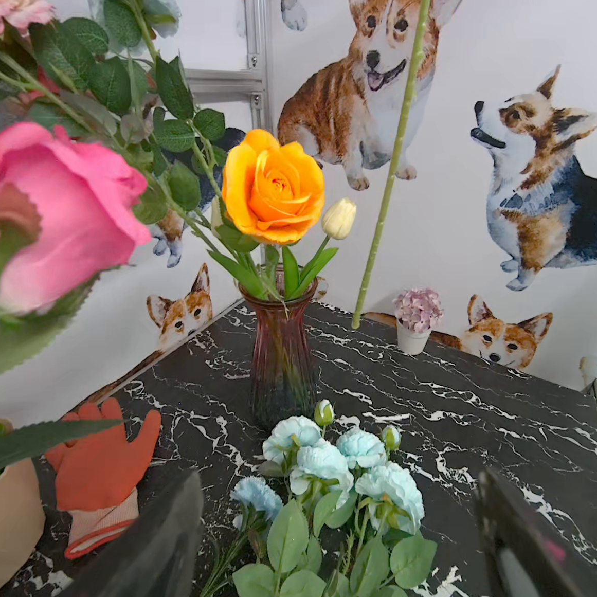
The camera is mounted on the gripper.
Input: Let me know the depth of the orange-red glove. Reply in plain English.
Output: Estimated at 42.2 cm.
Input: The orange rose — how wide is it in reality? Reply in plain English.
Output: About 7.1 cm across.
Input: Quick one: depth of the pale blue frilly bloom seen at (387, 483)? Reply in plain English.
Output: 37.4 cm from the camera.
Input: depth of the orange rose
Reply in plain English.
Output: 24.5 cm, roughly.
